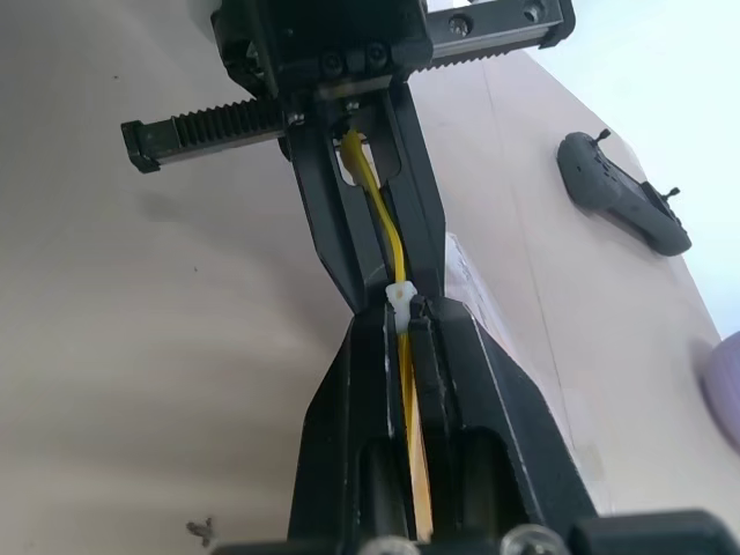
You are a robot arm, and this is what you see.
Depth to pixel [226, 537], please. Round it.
5 in
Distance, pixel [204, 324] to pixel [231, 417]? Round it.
1 in
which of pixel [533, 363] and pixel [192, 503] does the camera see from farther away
Pixel [533, 363]
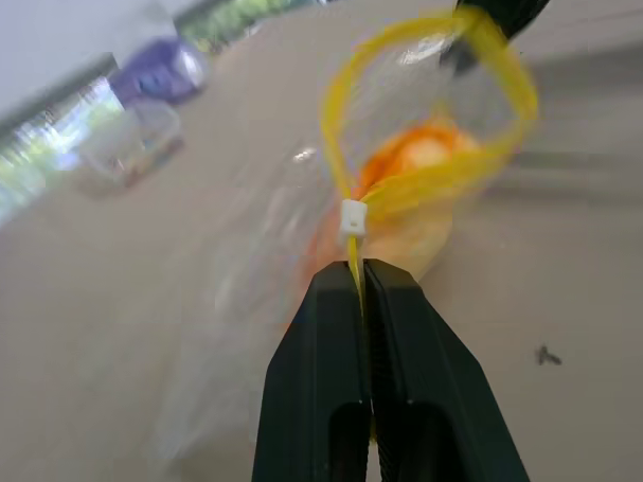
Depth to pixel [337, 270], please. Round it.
3 in
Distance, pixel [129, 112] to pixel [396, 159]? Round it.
16 in
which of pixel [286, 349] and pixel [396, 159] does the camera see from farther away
Pixel [396, 159]
